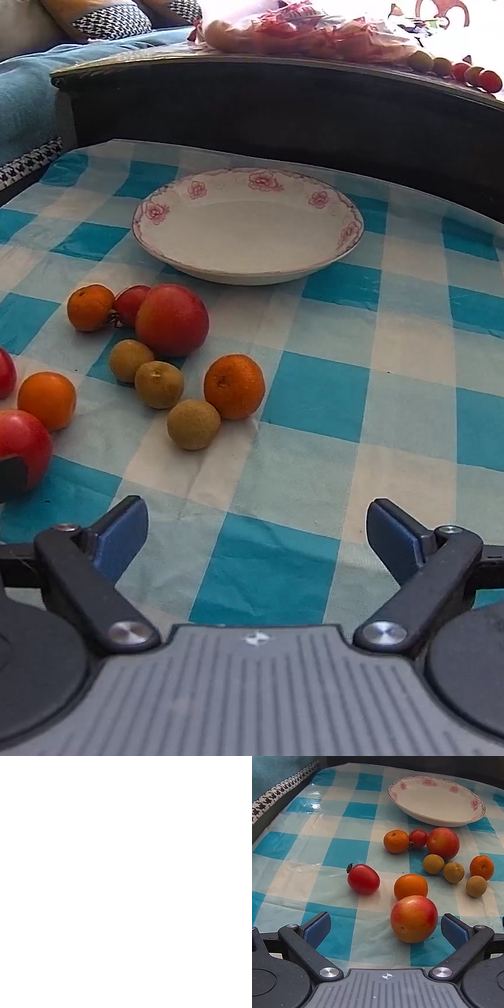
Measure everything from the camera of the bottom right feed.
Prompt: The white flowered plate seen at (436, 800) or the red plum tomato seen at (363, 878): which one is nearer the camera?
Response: That would be the red plum tomato.

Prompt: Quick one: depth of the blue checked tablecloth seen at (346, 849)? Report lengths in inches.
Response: Depth: 10.3 in.

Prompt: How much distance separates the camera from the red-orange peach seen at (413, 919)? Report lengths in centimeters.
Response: Looks like 15.6 cm.

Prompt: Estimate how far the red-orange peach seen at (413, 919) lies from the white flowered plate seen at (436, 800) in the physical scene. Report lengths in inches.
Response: Estimated: 11.3 in.

